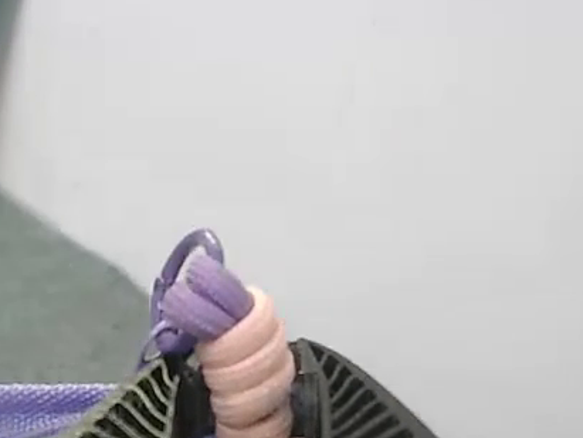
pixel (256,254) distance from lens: 51.7cm.
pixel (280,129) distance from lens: 48.5cm.
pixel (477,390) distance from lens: 46.9cm.
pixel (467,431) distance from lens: 47.8cm.
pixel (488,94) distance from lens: 42.1cm.
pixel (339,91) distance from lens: 46.0cm.
